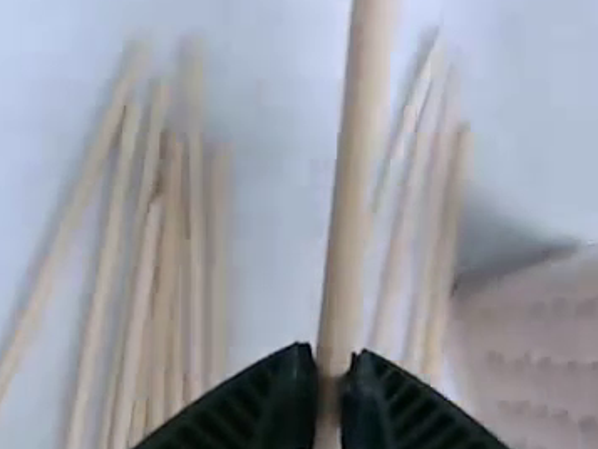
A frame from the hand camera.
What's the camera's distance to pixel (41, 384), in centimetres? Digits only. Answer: 26.9
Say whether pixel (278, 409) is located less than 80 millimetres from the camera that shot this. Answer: no
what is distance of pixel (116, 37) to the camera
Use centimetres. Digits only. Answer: 28.6
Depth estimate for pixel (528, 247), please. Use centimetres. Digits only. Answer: 28.8
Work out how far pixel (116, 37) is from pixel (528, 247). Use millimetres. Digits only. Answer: 172
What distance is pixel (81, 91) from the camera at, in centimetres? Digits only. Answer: 28.3
